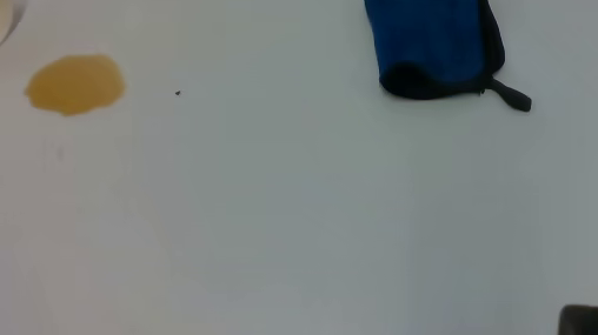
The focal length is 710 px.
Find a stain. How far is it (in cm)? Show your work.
Position in the image: (74, 85)
Edge pixels: (29, 98), (120, 71)
Apparent size = √((120 − 29)² + (98 − 71)²) = 95 px
Real size ≈ 7.5 cm
Depth = focal length × real size ÷ apparent size = 710 × 7.5 ÷ 95 = 56.1 cm
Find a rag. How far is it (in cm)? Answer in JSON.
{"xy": [430, 37], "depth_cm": 60.5}
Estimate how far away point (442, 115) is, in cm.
58.2
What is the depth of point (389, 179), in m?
0.550
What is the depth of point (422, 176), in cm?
55.2
